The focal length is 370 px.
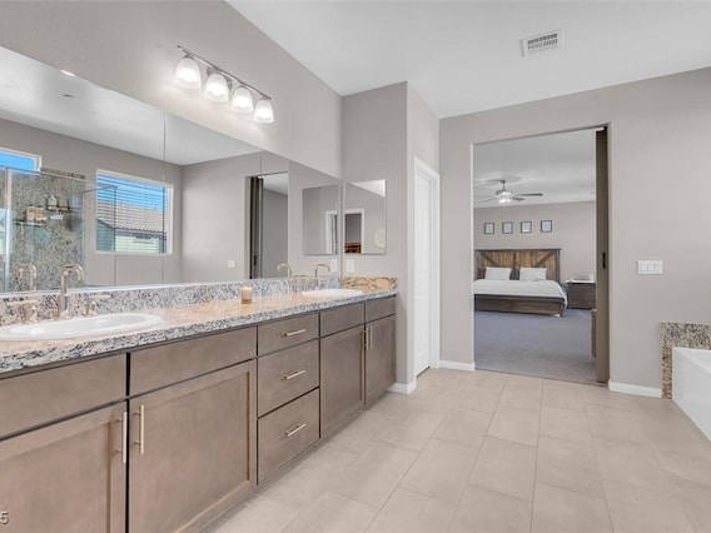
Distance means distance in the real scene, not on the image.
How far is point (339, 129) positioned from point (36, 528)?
3.27m

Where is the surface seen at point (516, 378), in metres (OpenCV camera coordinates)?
(1.53, 1.07, 3.66)

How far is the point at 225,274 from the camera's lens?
7.43 ft

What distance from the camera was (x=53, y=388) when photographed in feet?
3.16

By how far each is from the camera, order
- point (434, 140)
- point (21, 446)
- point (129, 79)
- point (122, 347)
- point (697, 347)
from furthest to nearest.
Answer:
1. point (434, 140)
2. point (697, 347)
3. point (129, 79)
4. point (122, 347)
5. point (21, 446)

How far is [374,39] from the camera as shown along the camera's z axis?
2.62 m

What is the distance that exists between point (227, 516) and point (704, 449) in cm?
273

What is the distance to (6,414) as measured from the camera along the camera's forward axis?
34.5 inches

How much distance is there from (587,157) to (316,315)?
5.63 metres

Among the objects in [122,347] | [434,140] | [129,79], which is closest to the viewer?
[122,347]

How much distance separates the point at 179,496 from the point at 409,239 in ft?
8.15

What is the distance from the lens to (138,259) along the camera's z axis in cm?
181

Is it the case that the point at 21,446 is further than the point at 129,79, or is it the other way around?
the point at 129,79

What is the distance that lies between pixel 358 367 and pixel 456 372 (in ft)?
5.44

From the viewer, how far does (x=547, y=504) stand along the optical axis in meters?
1.77

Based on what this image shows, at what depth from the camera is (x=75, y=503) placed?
102 cm

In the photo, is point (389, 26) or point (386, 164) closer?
point (389, 26)

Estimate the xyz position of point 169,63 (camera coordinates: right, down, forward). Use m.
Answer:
(-0.96, -1.05, 1.89)

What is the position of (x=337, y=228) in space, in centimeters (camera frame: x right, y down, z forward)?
(-17, -35, 339)

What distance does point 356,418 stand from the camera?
8.76 ft

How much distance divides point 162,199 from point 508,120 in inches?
132

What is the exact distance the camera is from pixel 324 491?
71.5 inches
